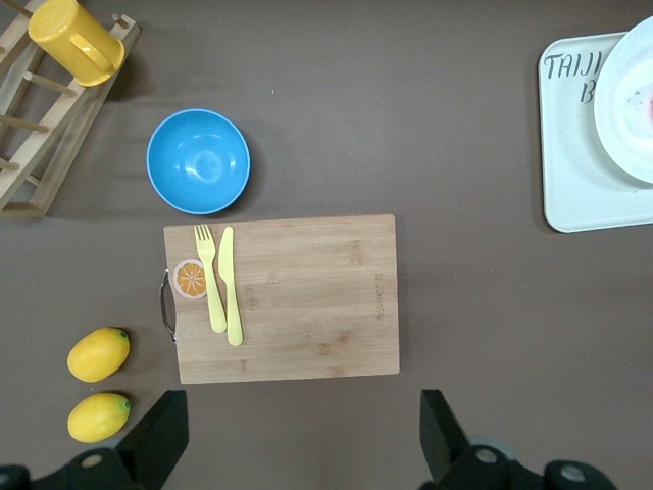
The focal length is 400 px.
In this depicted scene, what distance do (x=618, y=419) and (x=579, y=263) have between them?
0.843 feet

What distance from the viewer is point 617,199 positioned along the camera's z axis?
0.567 metres

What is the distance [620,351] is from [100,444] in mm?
817

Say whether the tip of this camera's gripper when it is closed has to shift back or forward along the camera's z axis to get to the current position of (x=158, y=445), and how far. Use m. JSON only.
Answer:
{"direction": "back", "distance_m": 0.039}

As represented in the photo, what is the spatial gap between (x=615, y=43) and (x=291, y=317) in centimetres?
59.4

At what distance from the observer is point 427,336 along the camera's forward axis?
0.594 metres

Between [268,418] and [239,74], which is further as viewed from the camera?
[268,418]

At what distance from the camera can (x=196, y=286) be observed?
567 millimetres

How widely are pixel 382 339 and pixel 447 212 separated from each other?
0.207m

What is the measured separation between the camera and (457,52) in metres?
0.543

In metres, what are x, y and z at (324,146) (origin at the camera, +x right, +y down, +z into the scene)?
(-0.007, -0.145, 0.559)

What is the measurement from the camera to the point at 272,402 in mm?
606

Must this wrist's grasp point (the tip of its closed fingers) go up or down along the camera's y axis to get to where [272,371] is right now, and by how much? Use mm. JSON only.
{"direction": "down", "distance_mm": 118}

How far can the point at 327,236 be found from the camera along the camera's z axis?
1.843 feet

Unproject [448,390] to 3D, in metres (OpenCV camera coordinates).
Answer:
(0.182, 0.216, 0.604)

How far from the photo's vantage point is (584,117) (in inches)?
21.80

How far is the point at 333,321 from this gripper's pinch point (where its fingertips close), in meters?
0.415

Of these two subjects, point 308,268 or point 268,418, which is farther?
point 268,418

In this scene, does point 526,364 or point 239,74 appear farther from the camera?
point 526,364

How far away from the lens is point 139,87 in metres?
0.549

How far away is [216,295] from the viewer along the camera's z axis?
1.859ft

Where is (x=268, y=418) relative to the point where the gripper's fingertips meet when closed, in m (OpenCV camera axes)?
(-0.084, 0.199, 0.445)

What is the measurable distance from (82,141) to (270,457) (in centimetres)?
54.9

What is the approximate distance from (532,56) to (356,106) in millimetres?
253

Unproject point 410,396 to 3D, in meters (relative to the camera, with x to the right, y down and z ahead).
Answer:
(0.124, 0.226, 0.605)
